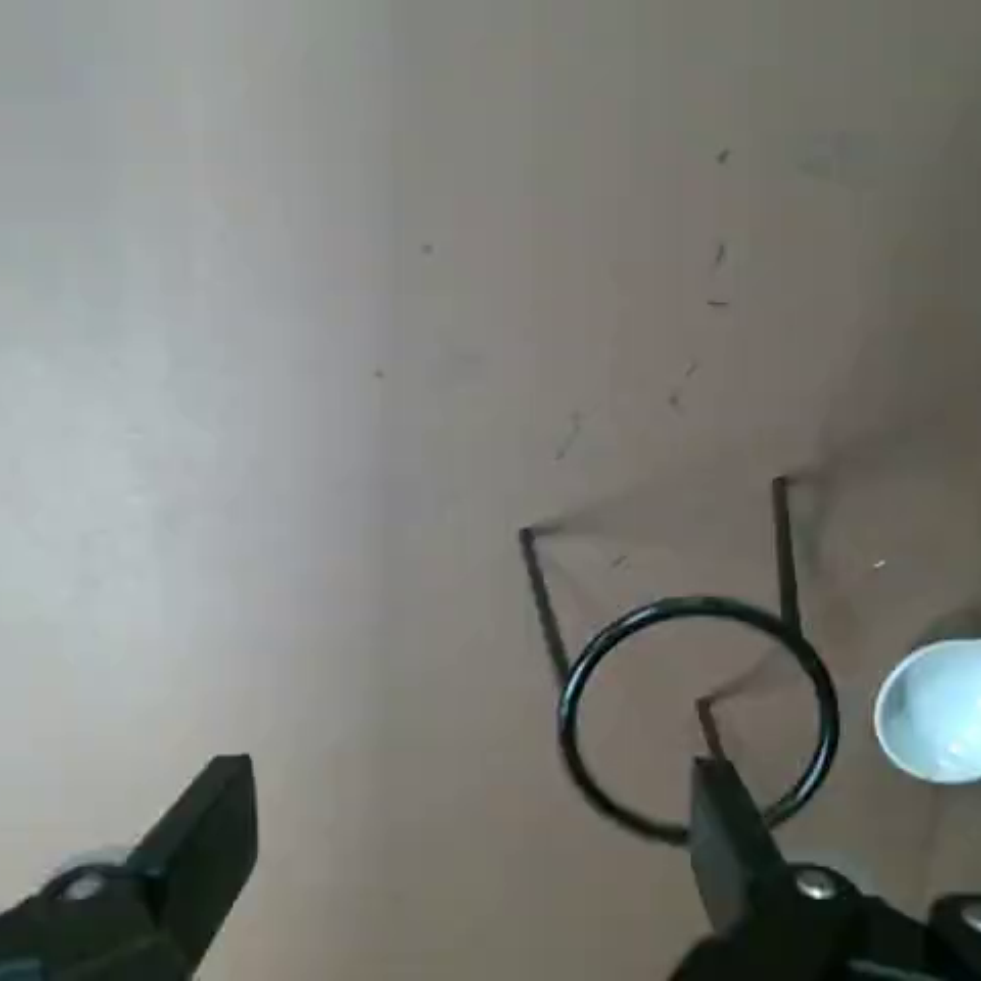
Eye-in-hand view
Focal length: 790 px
Question: The crucible at (957, 710): how far in front of the fingers, along the direction the hand points? Use inches.
Answer: Roughly 7.1 in.

Question: Does the TCP fall short of the tripod at (697, 714) after 4 in along its heading?
Answer: Yes.

Question: If you want to line up with the crucible at (957, 710), is it a left or a right move?
Answer: Right.

Question: Would the tool's pointing direction hit within 2 in of the tripod at (697, 714)?
Answer: No.

